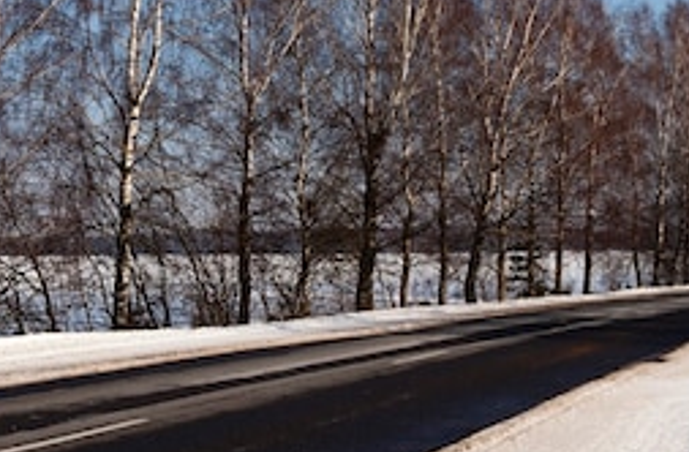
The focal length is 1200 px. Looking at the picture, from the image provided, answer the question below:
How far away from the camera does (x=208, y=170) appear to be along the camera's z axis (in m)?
27.1

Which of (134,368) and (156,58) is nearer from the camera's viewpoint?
(134,368)

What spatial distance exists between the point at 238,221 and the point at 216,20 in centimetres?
500

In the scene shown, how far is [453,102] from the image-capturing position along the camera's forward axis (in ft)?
113

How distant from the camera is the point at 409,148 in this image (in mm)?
31947

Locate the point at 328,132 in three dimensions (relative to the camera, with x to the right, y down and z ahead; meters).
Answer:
(-0.40, -2.31, 29.27)

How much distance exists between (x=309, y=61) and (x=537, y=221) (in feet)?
57.1

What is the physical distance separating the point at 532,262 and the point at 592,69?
755 cm

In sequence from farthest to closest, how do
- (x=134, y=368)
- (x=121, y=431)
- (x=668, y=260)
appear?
1. (x=668, y=260)
2. (x=134, y=368)
3. (x=121, y=431)

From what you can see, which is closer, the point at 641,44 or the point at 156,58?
the point at 156,58

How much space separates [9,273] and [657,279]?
35.6 metres

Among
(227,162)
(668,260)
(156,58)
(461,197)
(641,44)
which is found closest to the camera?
(156,58)

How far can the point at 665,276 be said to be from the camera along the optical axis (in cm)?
5790

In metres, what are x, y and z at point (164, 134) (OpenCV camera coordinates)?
(-3.67, -1.87, 24.42)

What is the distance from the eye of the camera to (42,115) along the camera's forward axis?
21630 millimetres

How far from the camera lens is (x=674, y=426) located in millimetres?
10797

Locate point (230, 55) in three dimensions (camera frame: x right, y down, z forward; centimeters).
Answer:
(-253, -376, 2626)

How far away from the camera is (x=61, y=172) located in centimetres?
2389

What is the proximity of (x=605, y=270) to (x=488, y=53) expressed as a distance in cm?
3250

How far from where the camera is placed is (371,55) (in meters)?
28.8

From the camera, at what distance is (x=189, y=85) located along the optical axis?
1021 inches

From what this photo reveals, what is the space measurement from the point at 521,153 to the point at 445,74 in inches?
240

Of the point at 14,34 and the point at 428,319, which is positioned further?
the point at 428,319
